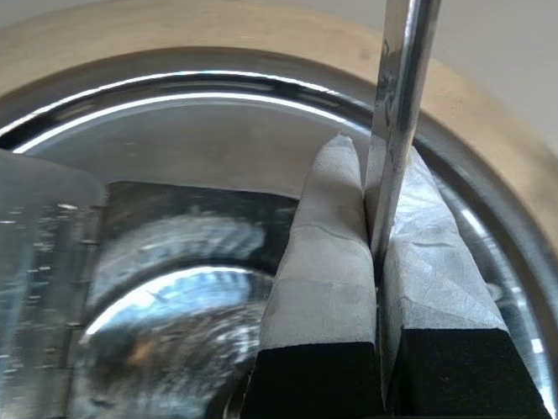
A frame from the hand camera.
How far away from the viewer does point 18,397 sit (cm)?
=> 15.7 cm
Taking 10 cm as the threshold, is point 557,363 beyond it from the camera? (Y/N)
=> Y
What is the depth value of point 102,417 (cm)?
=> 16.3 cm
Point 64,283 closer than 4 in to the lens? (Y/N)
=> N
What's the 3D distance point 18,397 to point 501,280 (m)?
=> 0.156 m
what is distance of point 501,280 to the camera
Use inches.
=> 7.5 in
